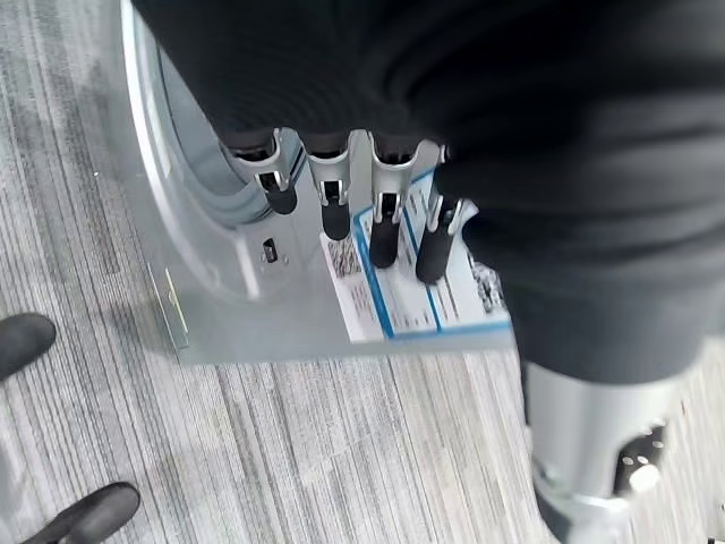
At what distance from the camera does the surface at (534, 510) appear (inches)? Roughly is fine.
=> Close to 43 inches.
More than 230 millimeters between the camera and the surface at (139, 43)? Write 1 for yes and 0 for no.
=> 1
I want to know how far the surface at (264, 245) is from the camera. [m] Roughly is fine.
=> Estimated at 0.27 meters.
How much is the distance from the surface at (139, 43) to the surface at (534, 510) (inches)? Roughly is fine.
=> 55 inches or so.
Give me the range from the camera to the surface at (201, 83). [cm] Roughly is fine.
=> About 7 centimeters.
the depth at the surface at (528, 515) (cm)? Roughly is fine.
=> It's roughly 107 centimeters from the lens.
